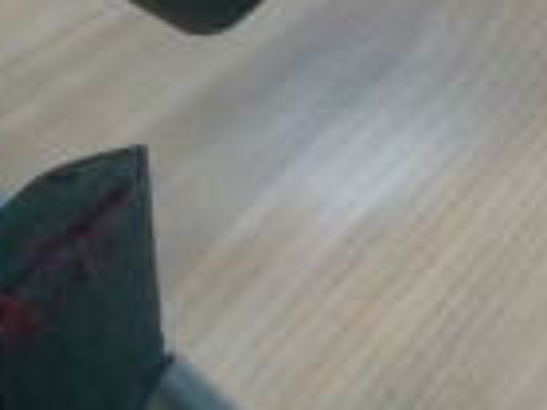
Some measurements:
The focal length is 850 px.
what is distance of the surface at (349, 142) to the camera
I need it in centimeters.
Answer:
around 26.7 cm
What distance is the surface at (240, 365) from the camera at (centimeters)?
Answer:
around 23.2 cm
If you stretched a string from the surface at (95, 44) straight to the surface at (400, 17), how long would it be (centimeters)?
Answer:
around 10.3 cm
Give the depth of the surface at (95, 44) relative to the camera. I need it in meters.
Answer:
around 0.290 m
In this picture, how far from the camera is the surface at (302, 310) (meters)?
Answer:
around 0.239 m
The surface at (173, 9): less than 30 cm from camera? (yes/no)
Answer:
yes
